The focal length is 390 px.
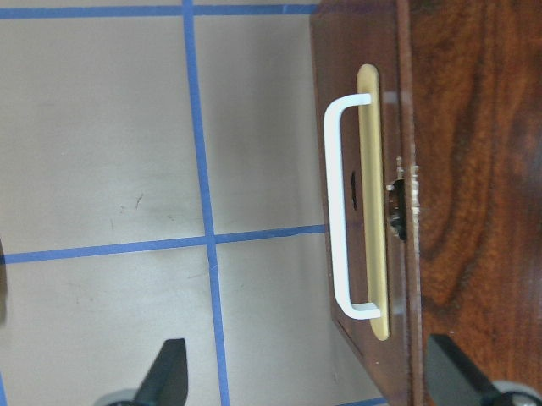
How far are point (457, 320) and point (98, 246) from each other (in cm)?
34.9

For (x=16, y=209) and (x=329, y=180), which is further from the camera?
(x=16, y=209)

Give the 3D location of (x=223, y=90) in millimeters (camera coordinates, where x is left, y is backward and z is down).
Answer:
(52, -413, -120)

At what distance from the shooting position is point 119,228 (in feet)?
1.38

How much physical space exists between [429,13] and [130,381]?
0.46 meters

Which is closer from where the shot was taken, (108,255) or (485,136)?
(485,136)

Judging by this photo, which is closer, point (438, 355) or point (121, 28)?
point (438, 355)

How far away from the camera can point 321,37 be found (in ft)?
1.24

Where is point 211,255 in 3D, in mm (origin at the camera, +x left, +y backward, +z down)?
(70, -441, 57)

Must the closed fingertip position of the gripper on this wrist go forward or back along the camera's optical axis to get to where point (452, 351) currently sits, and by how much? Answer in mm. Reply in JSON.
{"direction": "back", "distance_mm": 32}

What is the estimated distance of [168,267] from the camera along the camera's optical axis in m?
0.44

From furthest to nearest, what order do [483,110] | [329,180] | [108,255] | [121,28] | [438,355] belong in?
[108,255] > [121,28] > [329,180] > [483,110] > [438,355]

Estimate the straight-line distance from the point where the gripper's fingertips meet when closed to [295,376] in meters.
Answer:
0.36

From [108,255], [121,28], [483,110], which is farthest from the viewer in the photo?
[108,255]

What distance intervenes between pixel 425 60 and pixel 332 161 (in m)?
0.09

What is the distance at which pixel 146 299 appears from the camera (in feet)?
1.44

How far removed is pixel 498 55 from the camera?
0.23 metres

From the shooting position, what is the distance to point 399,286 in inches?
10.61

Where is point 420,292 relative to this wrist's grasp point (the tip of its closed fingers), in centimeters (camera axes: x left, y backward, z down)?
(-8.1, -9.0, -0.2)

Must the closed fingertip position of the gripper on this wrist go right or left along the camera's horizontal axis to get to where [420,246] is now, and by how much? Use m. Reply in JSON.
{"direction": "right", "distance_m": 0.079}

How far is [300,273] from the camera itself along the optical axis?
1.515 feet

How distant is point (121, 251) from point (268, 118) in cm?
21.5

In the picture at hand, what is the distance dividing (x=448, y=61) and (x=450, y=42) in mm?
10

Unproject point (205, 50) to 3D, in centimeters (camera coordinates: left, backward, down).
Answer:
(7.0, -40.4, -15.9)

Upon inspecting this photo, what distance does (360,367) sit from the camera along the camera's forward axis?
1.627 ft

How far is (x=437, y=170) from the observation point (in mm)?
238

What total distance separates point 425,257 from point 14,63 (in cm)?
40.7
